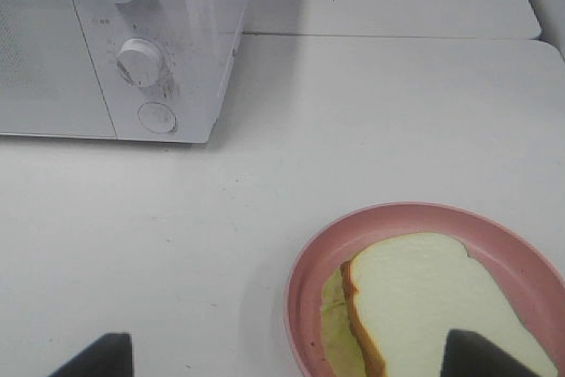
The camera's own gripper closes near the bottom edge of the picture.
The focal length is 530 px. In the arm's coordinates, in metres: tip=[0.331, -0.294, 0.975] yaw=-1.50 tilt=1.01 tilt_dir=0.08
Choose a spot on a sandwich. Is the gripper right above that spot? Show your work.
Sandwich: at (416, 315)
Spot straight below the gripper: below the image
Gap right in the image ≈ 0.087 m
Gap up in the image ≈ 0.119 m
Image right, in the arm's axes = (cos(yaw), sin(yaw)) = (cos(-1.50), sin(-1.50)) = (0.071, -0.997)
Image up, in the arm's axes = (-sin(yaw), cos(yaw)) = (0.997, 0.071)
Move = gap right · image right + gap up · image up = 0.087 · (0.071, -0.997) + 0.119 · (0.997, 0.071) = (0.125, -0.078) m
New position = tip + move = (0.331, -0.294) + (0.125, -0.078) = (0.456, -0.372) m
Length of the move = √(0.125² + (-0.078)²) = 0.147 m
Lined up (within 0.02 m)? 0.147 ≥ 0.02, so no
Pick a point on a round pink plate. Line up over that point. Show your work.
Round pink plate: at (544, 284)
Spot straight below the gripper: below the image
Gap right in the image ≈ 0.198 m
Gap up in the image ≈ 0.165 m
Image right, in the arm's axes = (cos(yaw), sin(yaw)) = (cos(-1.50), sin(-1.50)) = (0.071, -0.997)
Image up, in the arm's axes = (-sin(yaw), cos(yaw)) = (0.997, 0.071)
Move = gap right · image right + gap up · image up = 0.198 · (0.071, -0.997) + 0.165 · (0.997, 0.071) = (0.179, -0.186) m
New position = tip + move = (0.331, -0.294) + (0.179, -0.186) = (0.510, -0.480) m
Length of the move = √(0.179² + (-0.186)²) = 0.258 m
Lined up already (within 0.02 m)? 0.258 ≥ 0.02, so no
